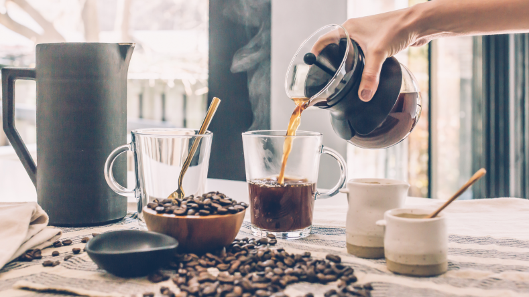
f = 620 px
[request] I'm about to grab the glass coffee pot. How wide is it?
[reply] 93 mm
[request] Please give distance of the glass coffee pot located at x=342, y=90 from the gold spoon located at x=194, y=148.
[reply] 165 mm
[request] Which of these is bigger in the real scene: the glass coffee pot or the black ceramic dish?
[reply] The glass coffee pot
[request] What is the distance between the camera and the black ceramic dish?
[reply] 516 mm
